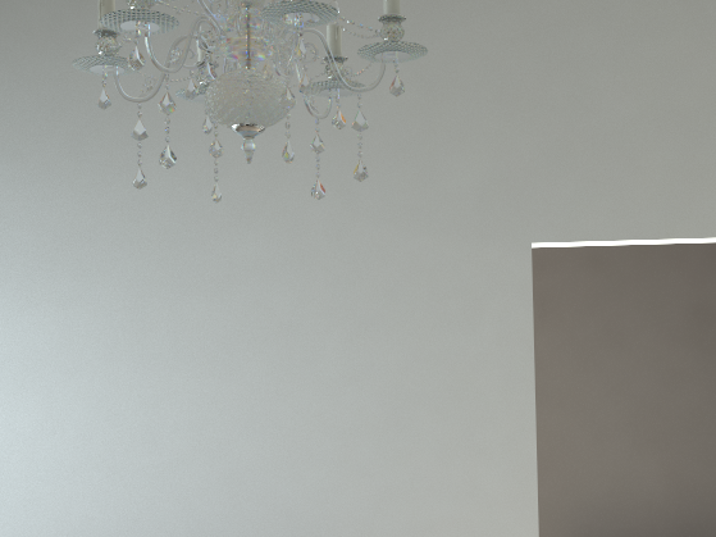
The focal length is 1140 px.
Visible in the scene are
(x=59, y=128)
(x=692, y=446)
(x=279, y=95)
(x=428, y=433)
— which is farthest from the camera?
(x=692, y=446)

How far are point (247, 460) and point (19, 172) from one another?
1328 millimetres

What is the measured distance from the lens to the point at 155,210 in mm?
4037

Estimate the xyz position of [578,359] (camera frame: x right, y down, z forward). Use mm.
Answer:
(1053, 436, 5420)

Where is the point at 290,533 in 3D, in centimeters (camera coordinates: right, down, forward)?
(-23, 91, 387)

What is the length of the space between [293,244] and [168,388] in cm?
67

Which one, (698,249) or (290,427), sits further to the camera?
(698,249)

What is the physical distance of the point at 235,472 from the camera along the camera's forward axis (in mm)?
3910

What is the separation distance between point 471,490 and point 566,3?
1.70m

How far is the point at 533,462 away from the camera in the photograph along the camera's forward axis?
12.5ft

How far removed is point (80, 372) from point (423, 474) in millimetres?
1263

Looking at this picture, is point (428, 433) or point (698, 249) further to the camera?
point (698, 249)

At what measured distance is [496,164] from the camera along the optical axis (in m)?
3.93

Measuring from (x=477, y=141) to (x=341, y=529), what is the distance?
141cm

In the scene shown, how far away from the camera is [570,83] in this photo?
155 inches

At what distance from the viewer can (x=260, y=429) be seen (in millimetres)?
3917

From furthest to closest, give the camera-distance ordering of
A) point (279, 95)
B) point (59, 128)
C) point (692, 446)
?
point (692, 446)
point (59, 128)
point (279, 95)

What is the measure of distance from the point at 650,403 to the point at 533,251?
2.97 ft

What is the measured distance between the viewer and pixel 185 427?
3947 mm

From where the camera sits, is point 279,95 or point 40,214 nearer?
point 279,95

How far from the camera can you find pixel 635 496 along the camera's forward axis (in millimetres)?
5322

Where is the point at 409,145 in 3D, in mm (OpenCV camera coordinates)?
(178, -425, 3965)

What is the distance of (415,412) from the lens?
12.7 ft
